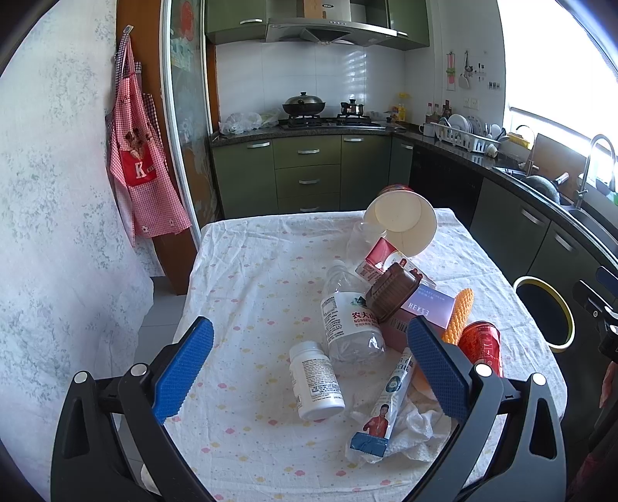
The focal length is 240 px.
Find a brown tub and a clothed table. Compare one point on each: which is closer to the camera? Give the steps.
Brown tub: at (392, 295), depth ≈ 23.3 cm
Clothed table: at (251, 278), depth ≈ 39.4 cm
Depths: 23.3 < 39.4
Closer to the camera: brown tub
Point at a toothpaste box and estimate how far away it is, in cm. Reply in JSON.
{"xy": [386, 406], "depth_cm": 18.6}
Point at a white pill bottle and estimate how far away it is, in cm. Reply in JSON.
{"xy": [315, 380], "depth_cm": 20.8}
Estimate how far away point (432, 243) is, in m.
0.462
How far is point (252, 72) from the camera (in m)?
1.472
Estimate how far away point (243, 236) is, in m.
0.482
